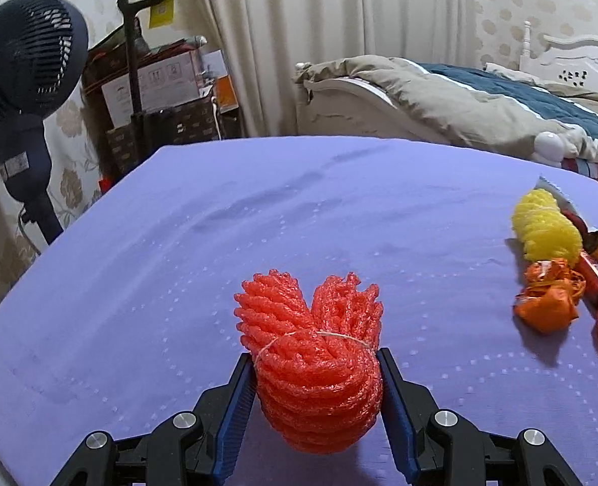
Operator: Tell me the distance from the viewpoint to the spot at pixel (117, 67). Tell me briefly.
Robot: Roughly 790 mm from the viewpoint.
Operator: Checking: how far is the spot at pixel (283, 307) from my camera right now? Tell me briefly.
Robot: Maybe 110 mm.
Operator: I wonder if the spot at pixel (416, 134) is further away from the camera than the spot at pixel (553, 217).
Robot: yep
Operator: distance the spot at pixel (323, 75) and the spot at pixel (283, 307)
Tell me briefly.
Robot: 1340 mm
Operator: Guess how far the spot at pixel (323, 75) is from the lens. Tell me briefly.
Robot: 1210 mm, roughly.
